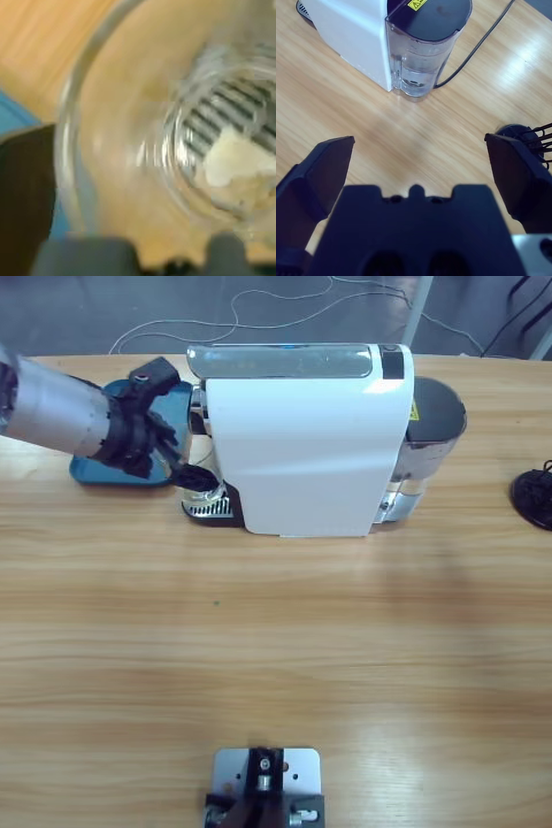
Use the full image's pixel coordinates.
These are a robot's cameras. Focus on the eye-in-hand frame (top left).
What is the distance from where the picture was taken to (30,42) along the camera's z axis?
0.194 m

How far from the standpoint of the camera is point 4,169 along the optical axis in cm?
9.5

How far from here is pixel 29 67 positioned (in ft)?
0.636

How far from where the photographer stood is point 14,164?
0.321 ft

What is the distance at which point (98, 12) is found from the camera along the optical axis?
0.615 feet

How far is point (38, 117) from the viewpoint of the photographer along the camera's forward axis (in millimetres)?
192
